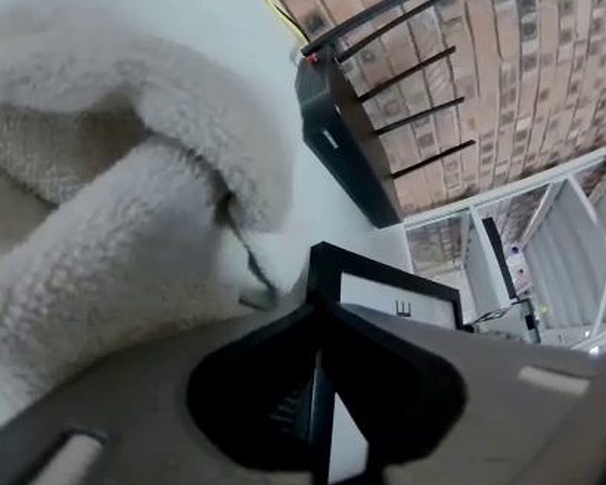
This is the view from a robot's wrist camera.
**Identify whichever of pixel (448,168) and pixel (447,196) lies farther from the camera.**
pixel (447,196)

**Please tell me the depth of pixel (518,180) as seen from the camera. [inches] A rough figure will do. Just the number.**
24

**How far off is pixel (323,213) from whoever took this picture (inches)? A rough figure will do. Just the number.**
8

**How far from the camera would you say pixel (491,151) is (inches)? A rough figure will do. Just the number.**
20

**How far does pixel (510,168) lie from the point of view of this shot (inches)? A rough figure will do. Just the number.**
22

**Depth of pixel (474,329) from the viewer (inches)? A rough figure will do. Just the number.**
10

